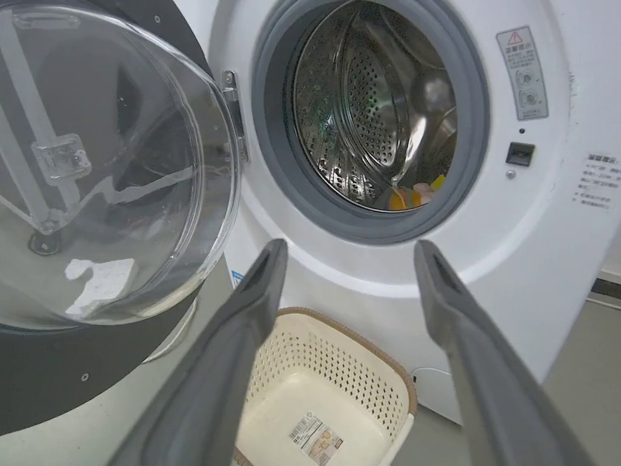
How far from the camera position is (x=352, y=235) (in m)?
0.479

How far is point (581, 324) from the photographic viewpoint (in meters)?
0.667

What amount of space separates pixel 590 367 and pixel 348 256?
0.572 m

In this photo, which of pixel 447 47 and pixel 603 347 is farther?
pixel 603 347

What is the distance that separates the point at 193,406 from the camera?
61mm

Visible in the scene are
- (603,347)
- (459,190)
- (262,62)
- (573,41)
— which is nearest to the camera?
(573,41)

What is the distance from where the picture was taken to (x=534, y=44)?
247 millimetres

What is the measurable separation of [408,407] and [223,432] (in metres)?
0.441

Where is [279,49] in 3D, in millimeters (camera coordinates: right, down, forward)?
(-41, -243, 419)

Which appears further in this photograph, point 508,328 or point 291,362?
point 291,362

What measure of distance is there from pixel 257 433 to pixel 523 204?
1.783 ft

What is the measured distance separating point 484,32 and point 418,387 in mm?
506

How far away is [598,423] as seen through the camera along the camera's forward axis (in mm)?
491

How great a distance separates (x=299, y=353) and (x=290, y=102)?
0.463m

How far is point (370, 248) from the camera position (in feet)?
1.535

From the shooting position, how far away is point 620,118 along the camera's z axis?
0.717ft

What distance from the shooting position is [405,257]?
1.423 feet

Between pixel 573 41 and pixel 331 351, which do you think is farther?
pixel 331 351

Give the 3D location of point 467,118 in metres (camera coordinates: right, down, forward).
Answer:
(0.157, -0.116, 0.302)

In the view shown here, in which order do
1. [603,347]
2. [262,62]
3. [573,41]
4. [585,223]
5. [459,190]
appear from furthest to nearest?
[603,347] > [262,62] > [459,190] > [585,223] > [573,41]

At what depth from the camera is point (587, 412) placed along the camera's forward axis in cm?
51.1

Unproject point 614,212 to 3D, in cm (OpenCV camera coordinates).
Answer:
(26.6, -1.8, 24.6)

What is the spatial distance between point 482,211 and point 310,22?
31.8 cm
